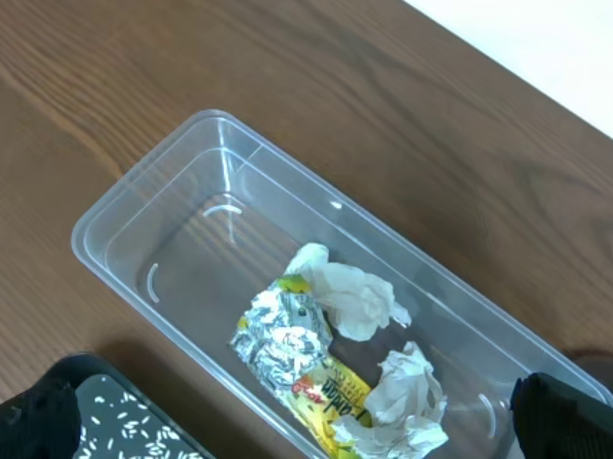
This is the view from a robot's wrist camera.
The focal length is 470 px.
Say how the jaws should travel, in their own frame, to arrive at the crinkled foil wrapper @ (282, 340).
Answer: Left: 7 millimeters, then down: 130 millimeters, then forward: 181 millimeters.
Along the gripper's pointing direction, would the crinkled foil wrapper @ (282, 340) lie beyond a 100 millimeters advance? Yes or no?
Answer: Yes.
